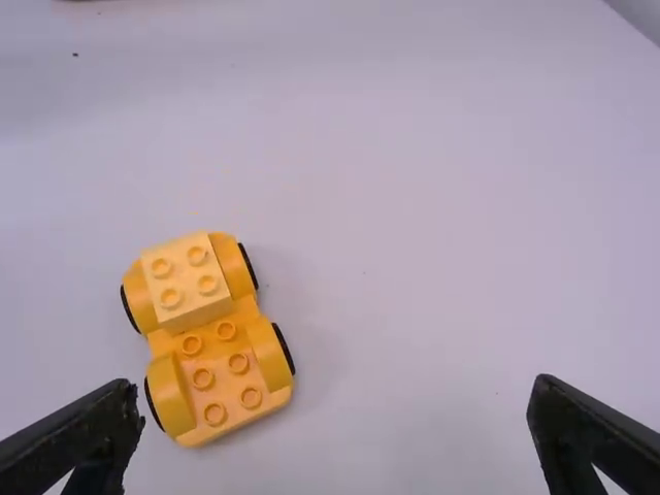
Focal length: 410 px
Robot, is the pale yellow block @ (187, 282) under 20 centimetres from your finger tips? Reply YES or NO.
YES.
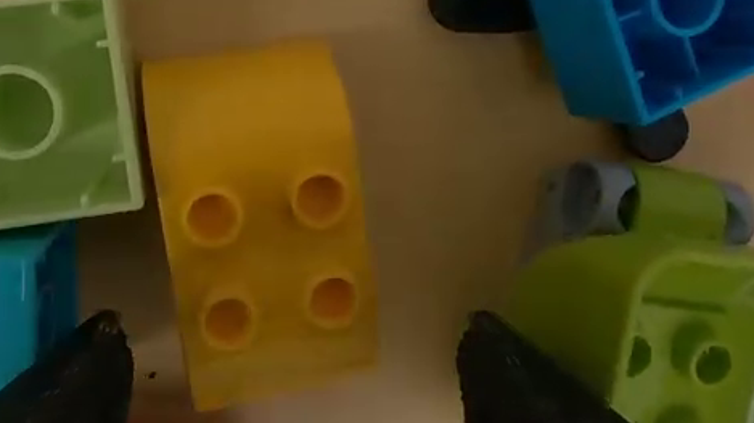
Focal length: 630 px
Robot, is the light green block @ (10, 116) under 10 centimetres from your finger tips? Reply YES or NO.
YES.
